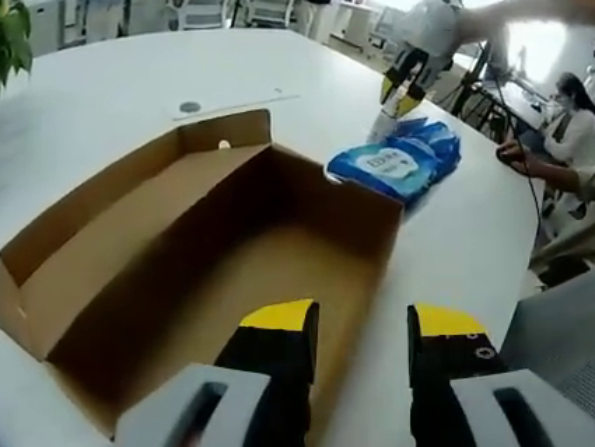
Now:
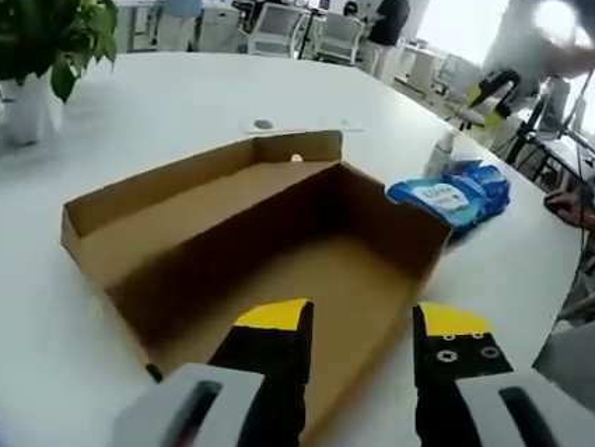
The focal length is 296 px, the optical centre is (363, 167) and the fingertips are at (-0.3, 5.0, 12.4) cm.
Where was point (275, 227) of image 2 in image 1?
[211, 232]
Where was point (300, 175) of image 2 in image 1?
[231, 166]
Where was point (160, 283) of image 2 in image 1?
[104, 325]
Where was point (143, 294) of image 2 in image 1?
[88, 344]
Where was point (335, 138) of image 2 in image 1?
[263, 117]
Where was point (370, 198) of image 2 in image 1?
[309, 180]
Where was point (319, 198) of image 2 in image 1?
[256, 186]
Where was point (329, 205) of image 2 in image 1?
[268, 192]
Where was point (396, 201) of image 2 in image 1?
[339, 178]
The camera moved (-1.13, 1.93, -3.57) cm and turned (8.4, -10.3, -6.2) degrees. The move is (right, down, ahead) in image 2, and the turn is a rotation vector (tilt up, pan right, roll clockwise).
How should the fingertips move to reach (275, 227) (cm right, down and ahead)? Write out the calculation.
In image 1: (211, 232)
Lens distortion: noticeable, but triangulation still works here
Without the rotation = (211, 232) rotated by (-8.4, 10.3, 6.2) degrees = (261, 259)
Parallax in y = 259 - 227 = 32 px
Pixels from centre = 259 - 167 = 92 px
Depth = (focal length × move down - pixels from centre × move ahead) / parallax = (296 × 1.93 - 92 × (-3.57)) / 32 = (571.28 - (-328.44)) / 32 = 899.72 / 32 = 28.1 cm
Right of the camera ≈ -8.8 cm
Down from the camera ≈ 6.0 cm
Offset = (right, down, depth) - fingertips = (-8.8, 6.0, 28.1) - (-0.3, 5.0, 12.4) = (-8.5, 1.0, 15.7) cm
Between the fingers? no
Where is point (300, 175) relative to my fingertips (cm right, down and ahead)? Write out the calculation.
In image 1: (231, 166)
Lens distortion: too large to triangulate
Depth ≈ 31.0 cm
Right of the camera = (x - centre x) × depth / focal length = (300 - 363) × 31.0 / 296 = -6.6 cm
Down from the camera = (y - centre y) × depth / focal length = (175 - 167) × 31.0 / 296 = 0.8 cm
Offset = (right, down, depth) - fingertips = (-6.6, 0.8, 31.0) - (-0.3, 5.0, 12.4) = (-6.3, -4.2, 18.6) cm
Between the fingers? no
